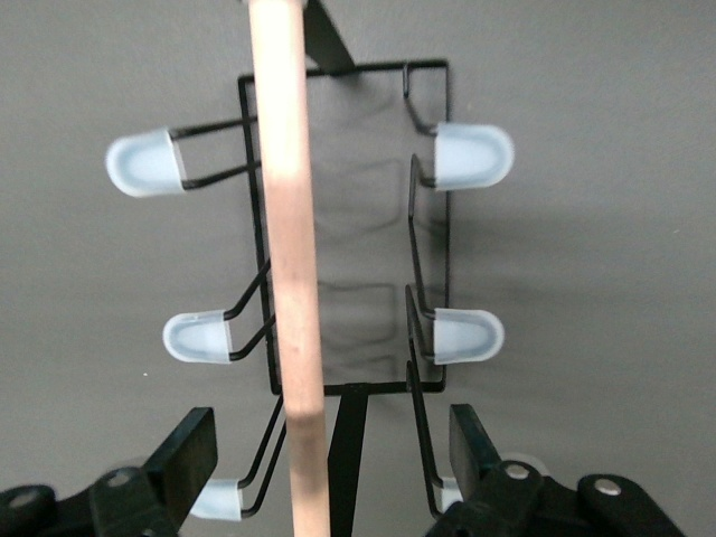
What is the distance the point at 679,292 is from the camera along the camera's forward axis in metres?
0.30

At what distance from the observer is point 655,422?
0.33 metres

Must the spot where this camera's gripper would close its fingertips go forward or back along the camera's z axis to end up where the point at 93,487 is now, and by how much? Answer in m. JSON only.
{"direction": "back", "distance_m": 0.059}

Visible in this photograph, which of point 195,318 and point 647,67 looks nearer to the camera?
point 195,318

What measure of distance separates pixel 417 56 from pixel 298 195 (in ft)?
0.69

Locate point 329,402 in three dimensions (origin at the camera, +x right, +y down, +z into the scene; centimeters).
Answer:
(-2.5, 10.1, 34.1)

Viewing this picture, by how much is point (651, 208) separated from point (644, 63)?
90 millimetres

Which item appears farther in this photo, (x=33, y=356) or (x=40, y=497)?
(x=33, y=356)

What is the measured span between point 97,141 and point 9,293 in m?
0.15

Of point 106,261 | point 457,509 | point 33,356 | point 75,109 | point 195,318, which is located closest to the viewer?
point 457,509

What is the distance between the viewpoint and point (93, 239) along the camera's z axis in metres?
0.32

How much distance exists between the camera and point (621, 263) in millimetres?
296

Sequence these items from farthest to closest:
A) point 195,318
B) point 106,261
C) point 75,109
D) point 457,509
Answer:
point 106,261, point 75,109, point 195,318, point 457,509

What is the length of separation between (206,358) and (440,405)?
8.95 inches

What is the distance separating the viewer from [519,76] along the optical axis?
0.27 meters

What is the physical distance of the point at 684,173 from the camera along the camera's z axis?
27.7 cm

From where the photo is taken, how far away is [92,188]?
30.6 centimetres

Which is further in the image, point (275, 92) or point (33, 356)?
point (33, 356)

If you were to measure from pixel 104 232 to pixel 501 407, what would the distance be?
1.069ft

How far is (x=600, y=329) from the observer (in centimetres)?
31.1

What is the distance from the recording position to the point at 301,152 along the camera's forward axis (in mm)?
100

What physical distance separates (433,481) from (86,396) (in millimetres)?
299

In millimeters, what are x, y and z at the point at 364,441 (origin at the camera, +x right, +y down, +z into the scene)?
(2, 137, 352)

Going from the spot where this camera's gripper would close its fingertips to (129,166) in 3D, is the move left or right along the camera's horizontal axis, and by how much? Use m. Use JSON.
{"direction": "left", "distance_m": 0.059}

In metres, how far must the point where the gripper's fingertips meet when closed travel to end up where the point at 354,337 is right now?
0.16

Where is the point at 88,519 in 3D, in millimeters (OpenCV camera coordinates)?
(-63, 57, 100)

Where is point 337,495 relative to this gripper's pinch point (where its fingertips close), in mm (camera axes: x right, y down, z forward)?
(-3, 58, 70)
